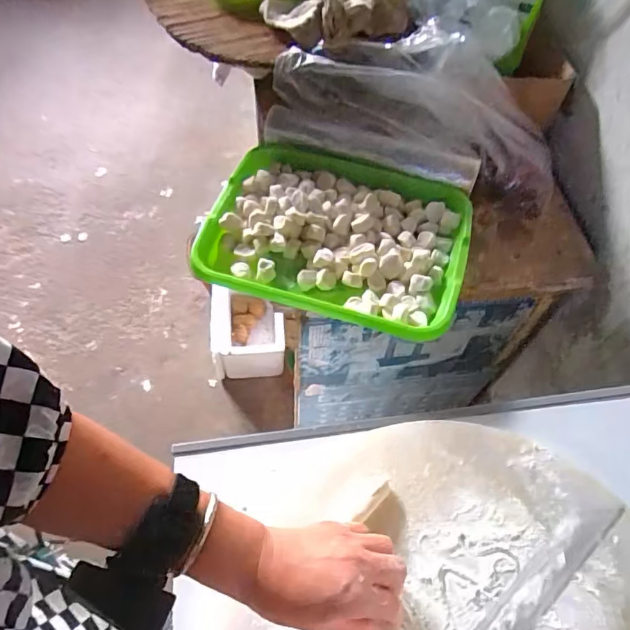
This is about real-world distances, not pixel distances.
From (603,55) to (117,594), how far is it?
30.77 inches

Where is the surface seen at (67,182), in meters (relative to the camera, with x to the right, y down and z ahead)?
(-0.929, -0.494, 1.822)

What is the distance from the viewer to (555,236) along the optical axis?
62.9cm

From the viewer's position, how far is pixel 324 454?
488mm

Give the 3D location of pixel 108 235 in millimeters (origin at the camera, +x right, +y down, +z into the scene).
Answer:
(-712, -273, 1667)

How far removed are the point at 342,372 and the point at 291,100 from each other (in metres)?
0.443

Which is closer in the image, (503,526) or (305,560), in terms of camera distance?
(305,560)

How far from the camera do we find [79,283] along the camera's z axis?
1543 mm

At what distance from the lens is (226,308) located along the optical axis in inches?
50.10

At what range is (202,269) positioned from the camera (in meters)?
0.551

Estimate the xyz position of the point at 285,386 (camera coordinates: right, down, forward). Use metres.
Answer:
(-0.088, 0.214, 1.399)

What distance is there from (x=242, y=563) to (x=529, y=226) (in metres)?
0.547

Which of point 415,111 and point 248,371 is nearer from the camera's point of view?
point 415,111

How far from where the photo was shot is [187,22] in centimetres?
65.2

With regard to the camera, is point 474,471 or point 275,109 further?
point 275,109

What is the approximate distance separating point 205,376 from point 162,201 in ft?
2.439

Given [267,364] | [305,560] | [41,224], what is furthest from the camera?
[41,224]

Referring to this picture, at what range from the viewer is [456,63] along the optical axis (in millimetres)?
598

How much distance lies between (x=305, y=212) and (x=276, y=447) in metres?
0.287

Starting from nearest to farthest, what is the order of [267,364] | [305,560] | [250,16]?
[305,560] → [250,16] → [267,364]

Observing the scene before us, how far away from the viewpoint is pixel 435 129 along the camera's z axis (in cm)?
63.3

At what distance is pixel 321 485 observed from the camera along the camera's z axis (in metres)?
0.473

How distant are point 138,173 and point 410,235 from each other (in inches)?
61.40
